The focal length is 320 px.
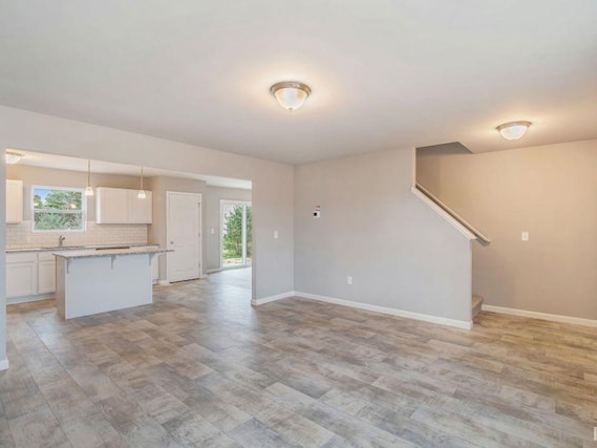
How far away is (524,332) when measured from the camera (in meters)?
3.94

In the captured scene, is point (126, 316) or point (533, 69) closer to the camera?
point (533, 69)

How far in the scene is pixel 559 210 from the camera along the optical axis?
4.35m

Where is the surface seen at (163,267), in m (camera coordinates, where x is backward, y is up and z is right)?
(-7.47, -0.98, -3.06)

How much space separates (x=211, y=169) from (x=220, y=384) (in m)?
3.01

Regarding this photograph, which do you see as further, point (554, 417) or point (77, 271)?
point (77, 271)

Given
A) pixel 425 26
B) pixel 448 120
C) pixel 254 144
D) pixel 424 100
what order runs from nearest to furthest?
1. pixel 425 26
2. pixel 424 100
3. pixel 448 120
4. pixel 254 144

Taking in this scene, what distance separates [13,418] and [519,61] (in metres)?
4.32

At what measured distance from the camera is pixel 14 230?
243 inches

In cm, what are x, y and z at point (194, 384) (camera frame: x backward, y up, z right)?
(-279, -137, -88)

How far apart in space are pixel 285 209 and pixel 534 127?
386 cm

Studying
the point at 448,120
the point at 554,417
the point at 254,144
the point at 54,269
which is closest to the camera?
the point at 554,417

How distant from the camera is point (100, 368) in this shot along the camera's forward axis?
3122 mm

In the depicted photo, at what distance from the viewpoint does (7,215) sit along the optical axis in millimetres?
5810

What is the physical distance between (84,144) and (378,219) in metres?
3.89

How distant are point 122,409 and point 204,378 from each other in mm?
655

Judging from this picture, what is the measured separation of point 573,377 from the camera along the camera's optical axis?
2770 mm

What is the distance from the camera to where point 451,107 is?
9.86ft

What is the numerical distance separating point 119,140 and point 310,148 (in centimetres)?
241

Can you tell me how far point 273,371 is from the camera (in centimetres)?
300

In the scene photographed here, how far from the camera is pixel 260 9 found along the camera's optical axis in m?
1.68

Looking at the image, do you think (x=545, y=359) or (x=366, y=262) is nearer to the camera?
(x=545, y=359)

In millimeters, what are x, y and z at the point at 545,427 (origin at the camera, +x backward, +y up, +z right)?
(-2090, -1360, 1648)
